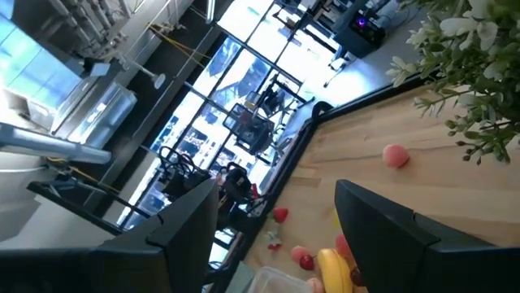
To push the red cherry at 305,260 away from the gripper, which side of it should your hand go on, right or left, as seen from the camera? left
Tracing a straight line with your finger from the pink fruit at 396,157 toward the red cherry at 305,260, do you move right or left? left
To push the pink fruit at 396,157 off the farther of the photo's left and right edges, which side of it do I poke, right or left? right
